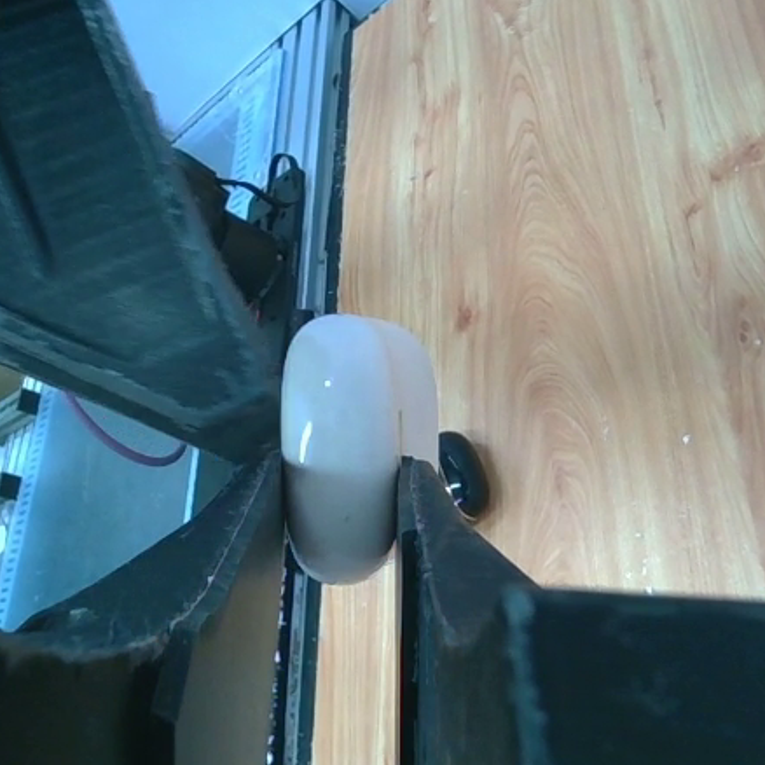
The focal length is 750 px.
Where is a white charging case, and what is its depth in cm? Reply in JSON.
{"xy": [358, 430], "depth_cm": 13.4}
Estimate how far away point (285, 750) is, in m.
0.450
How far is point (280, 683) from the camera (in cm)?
47.3
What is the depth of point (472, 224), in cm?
48.0
